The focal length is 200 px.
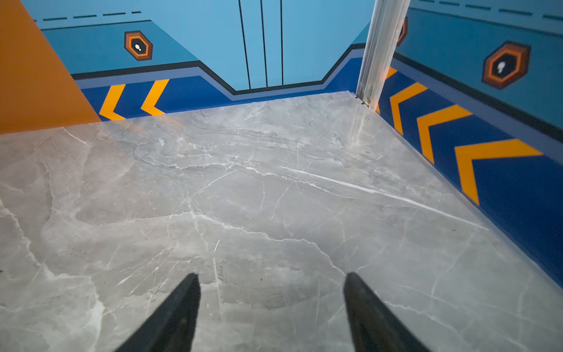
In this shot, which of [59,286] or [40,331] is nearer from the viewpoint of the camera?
[40,331]

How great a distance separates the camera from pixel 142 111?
42.4 centimetres

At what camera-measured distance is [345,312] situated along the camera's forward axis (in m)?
0.159

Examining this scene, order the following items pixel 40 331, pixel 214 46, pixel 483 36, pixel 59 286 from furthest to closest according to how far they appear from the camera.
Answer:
pixel 214 46 → pixel 483 36 → pixel 59 286 → pixel 40 331

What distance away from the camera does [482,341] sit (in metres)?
0.143

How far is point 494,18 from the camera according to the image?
0.231 m

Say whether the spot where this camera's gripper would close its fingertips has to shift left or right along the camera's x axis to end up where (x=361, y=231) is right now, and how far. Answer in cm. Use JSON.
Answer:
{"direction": "right", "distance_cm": 9.1}

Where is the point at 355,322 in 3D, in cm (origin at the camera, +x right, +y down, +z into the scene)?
(3.4, 6.0, 8.3)

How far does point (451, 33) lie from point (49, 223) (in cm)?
57.0

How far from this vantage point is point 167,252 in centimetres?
20.0

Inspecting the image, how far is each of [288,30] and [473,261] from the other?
41.3 cm

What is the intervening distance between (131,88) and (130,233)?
0.307 m

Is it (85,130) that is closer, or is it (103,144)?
(103,144)

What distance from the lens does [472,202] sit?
0.284m

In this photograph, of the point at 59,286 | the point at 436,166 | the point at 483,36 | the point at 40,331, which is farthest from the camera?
the point at 436,166

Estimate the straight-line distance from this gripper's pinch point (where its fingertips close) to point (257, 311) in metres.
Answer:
0.090

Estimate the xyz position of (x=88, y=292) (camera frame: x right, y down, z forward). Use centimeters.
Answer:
(-16.7, 10.3, 17.8)

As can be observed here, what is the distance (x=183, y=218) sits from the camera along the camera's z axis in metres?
0.228

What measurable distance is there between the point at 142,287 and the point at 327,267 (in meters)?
0.169

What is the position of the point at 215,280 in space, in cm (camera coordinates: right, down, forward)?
(-5.4, 9.4, 18.0)

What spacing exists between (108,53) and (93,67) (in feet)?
0.134

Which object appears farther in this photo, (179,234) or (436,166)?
(436,166)

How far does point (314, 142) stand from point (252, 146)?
0.099 metres

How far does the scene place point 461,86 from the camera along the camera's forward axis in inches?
10.85

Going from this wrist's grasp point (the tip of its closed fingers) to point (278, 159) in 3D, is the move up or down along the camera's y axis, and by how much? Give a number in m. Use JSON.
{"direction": "up", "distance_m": 0.065}

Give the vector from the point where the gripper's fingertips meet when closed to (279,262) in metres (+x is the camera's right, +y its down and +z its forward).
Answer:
(0.005, 0.032, 0.094)

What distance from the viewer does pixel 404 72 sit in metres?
0.370
